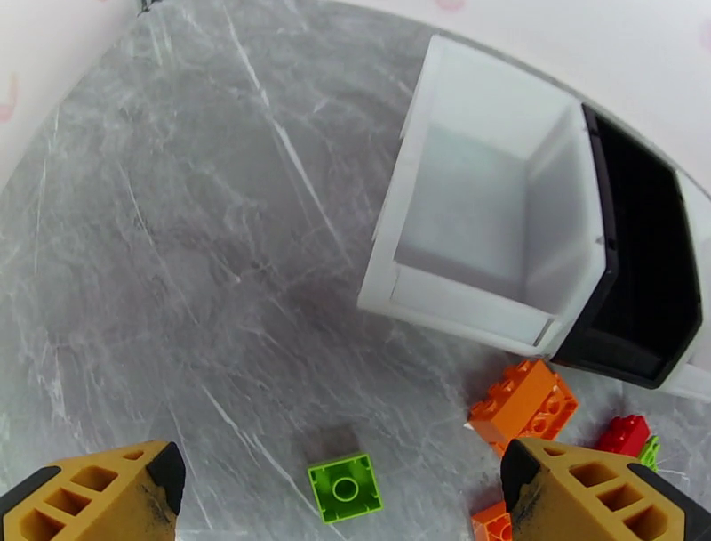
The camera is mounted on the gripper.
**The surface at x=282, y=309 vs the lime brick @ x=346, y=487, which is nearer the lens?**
The lime brick @ x=346, y=487, I think.

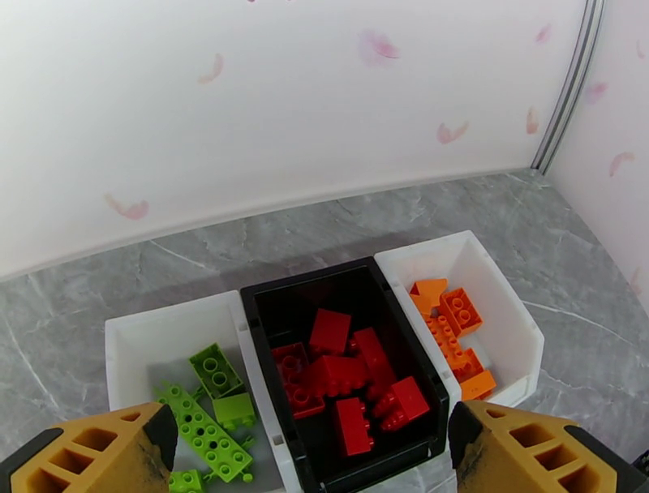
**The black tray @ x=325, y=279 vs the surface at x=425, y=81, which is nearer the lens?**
The black tray @ x=325, y=279, I think.

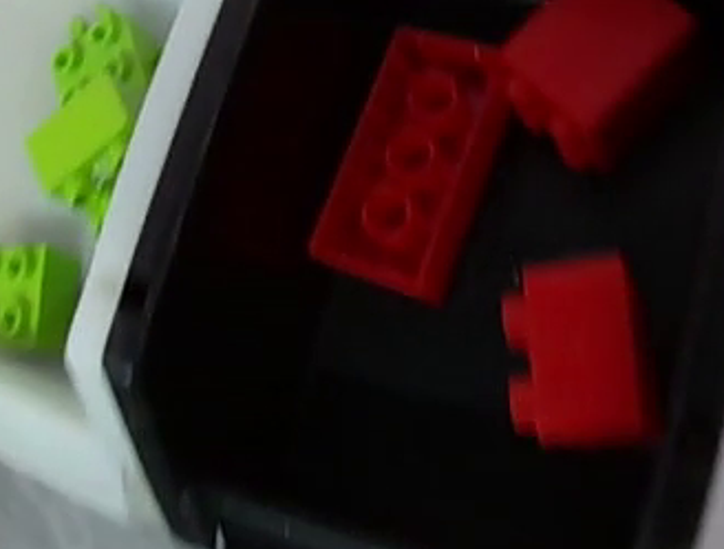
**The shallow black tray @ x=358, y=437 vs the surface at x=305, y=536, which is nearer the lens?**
The surface at x=305, y=536, I think.

